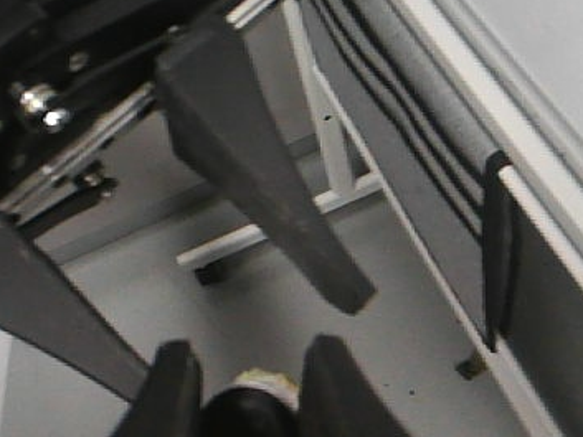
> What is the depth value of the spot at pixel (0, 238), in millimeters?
Around 165 millimeters.
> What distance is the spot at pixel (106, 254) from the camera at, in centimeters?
Around 143.4 centimeters.
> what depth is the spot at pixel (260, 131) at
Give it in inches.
Maybe 7.0 inches.
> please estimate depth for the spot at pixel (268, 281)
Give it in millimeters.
Roughly 1349 millimeters from the viewpoint.
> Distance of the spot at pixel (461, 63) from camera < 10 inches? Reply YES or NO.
NO
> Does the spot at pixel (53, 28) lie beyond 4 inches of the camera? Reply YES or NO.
YES
